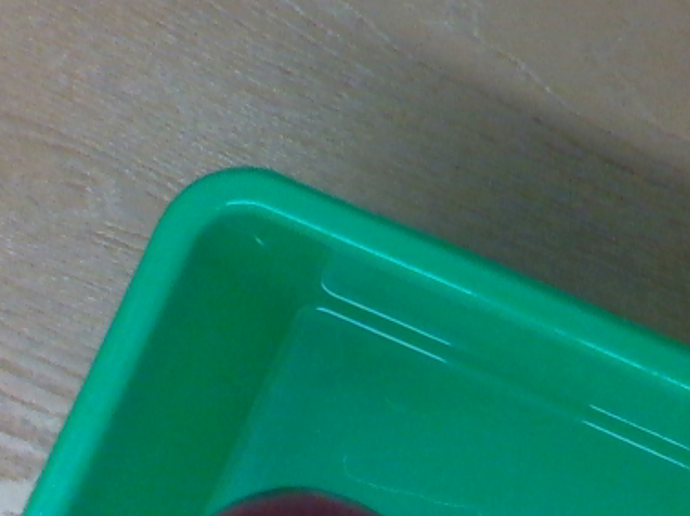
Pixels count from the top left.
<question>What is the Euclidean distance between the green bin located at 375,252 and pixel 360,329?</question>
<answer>5.1 in</answer>
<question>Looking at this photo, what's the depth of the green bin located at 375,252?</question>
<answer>11.8 in</answer>
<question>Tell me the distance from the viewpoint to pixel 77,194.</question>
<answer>17.4 in</answer>
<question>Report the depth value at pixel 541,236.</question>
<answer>16.7 in</answer>
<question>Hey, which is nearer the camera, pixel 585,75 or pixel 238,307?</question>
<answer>pixel 238,307</answer>
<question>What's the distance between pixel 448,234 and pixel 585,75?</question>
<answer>3.1 in</answer>
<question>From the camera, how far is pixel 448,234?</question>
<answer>16.9 in</answer>
